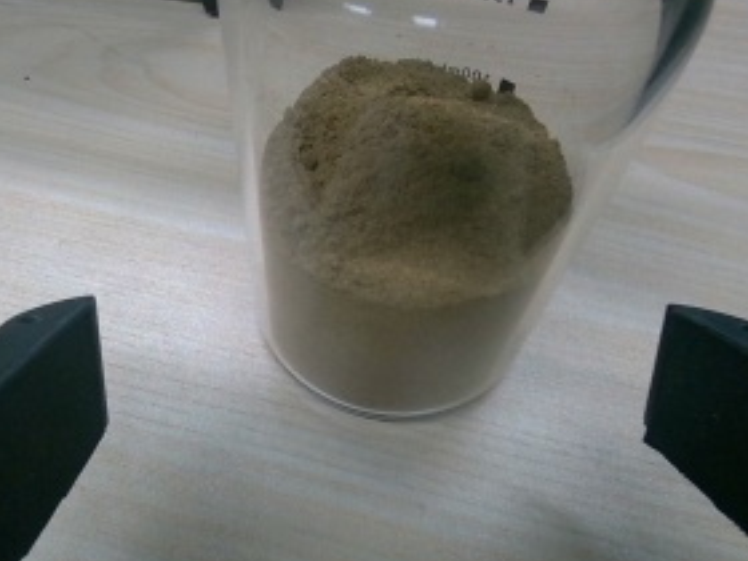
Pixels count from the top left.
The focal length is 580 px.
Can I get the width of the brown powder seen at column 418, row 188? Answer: 5.8 centimetres
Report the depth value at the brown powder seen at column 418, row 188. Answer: 9.4 centimetres
